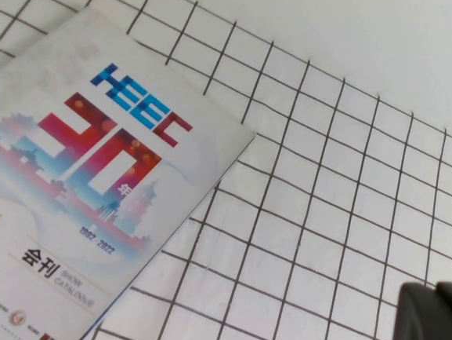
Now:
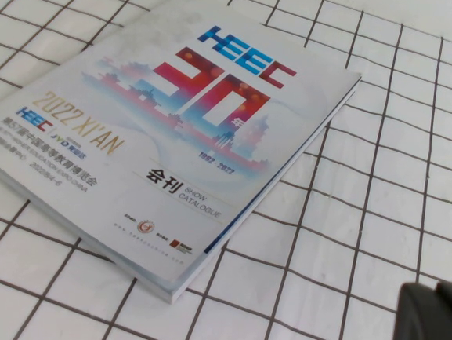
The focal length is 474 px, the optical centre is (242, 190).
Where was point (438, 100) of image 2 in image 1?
[325, 157]
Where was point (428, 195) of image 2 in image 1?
[295, 264]
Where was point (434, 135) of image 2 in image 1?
[313, 197]
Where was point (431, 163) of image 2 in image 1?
[305, 229]
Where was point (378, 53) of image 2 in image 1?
[279, 99]
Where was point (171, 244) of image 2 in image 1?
[41, 339]
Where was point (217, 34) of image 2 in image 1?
[113, 75]
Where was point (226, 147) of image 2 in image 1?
[109, 220]
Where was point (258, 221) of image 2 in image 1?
[135, 297]
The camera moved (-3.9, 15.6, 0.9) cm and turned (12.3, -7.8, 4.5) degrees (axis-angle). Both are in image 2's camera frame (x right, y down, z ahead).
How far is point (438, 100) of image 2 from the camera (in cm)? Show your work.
Match in image 1: (325, 157)
Lens distortion: small
With the camera's turn undone = (325, 157) rotated by (-12.3, 7.8, -4.5) degrees = (396, 251)
Parallax in y = 251 - 100 = 151 px
Pixels from centre = 251 - 190 = 61 px
Depth = (focal length × move down - pixels from centre × move ahead) / parallax = (474 × 15.6 - 61 × 0.9) / 151 = (7394.4 - 54.9) / 151 = 7339.5 / 151 = 48.6 cm
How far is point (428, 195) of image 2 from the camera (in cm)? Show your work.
Match in image 1: (295, 264)
Lens distortion: small
With the camera's turn undone = (295, 264) rotated by (-12.3, 7.8, -4.5) degrees = (378, 370)
Parallax in y = 370 - 195 = 175 px
Pixels from centre = 370 - 190 = 180 px
Depth = (focal length × move down - pixels from centre × move ahead) / parallax = (474 × 15.6 - 180 × 0.9) / 175 = (7394.4 - 162) / 175 = 7232.4 / 175 = 41.3 cm
